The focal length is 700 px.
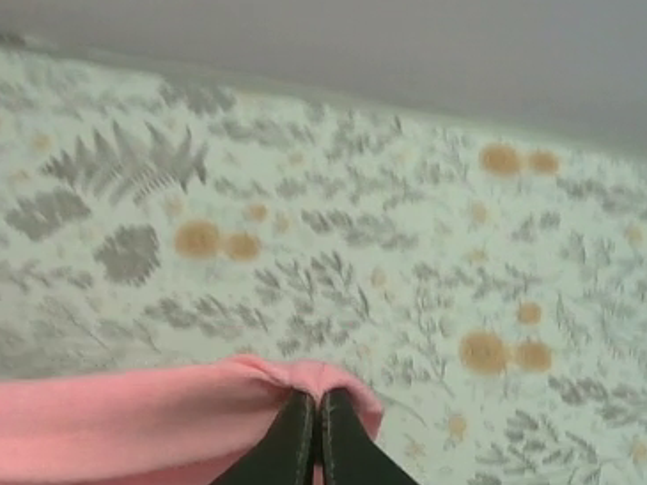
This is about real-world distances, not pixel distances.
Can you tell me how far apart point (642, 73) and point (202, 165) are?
1.324ft

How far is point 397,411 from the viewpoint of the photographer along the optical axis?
527 mm

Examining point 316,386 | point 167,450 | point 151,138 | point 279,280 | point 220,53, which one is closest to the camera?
point 316,386

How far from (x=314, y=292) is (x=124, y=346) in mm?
160

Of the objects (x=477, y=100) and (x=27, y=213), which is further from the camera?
(x=477, y=100)

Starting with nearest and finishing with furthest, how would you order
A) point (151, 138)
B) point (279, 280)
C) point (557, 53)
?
1. point (279, 280)
2. point (557, 53)
3. point (151, 138)

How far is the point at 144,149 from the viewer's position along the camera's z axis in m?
0.67

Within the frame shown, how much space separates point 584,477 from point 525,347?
0.360 ft

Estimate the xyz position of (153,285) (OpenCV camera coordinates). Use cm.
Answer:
(-14.3, 3.7, 58.7)

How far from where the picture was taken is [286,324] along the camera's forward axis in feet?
1.86

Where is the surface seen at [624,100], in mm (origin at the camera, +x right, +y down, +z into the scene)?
(279, -131, 656)

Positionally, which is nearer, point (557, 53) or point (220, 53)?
point (557, 53)

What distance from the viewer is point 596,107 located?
66.9cm

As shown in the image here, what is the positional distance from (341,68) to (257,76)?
87 millimetres

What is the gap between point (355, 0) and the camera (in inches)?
24.90

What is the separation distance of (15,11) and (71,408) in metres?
0.67

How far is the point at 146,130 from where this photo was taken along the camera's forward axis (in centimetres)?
68.2

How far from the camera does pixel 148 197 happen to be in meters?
0.64

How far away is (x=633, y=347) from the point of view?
559mm

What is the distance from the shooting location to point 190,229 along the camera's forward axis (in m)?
0.62

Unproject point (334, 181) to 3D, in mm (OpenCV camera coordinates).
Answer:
(10, -55, 650)

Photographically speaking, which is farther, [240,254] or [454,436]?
[240,254]

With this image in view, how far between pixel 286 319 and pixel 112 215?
18.9 centimetres
